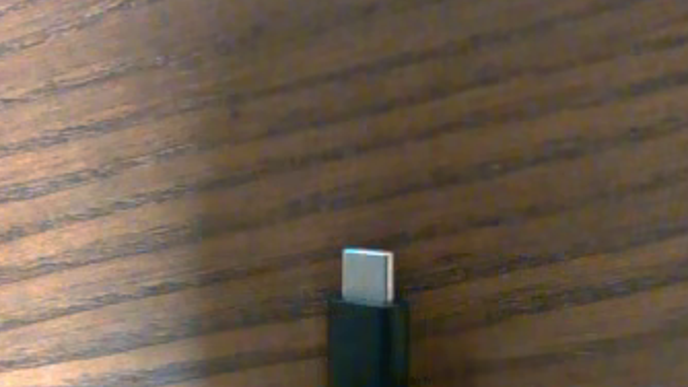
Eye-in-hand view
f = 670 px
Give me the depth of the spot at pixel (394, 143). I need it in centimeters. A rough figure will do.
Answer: 10 centimeters.
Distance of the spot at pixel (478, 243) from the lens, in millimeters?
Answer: 94 millimeters.
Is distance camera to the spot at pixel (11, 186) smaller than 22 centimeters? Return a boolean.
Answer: True
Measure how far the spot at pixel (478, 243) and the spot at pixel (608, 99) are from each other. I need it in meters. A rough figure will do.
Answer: 0.03 meters.
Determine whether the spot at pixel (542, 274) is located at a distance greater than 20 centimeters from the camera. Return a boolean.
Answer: False
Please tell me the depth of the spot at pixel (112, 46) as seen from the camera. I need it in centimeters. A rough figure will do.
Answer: 10 centimeters.
